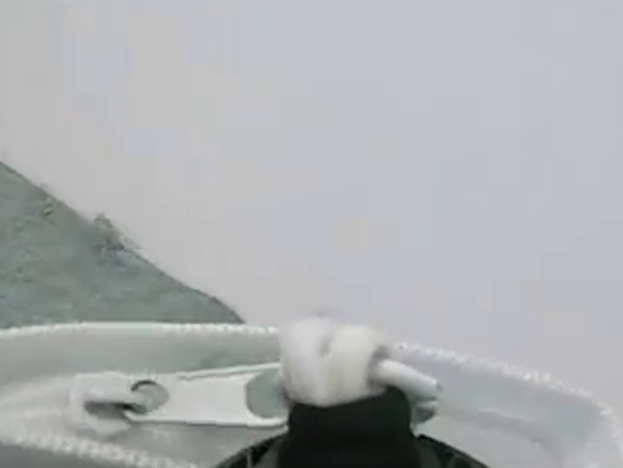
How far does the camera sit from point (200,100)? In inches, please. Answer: 22.2 inches
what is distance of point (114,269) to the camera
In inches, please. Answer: 22.5 inches
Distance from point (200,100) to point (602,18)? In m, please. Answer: 0.254 metres
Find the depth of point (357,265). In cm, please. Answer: 51.5 centimetres
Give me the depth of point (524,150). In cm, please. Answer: 46.0 centimetres
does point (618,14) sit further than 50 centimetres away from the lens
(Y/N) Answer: N
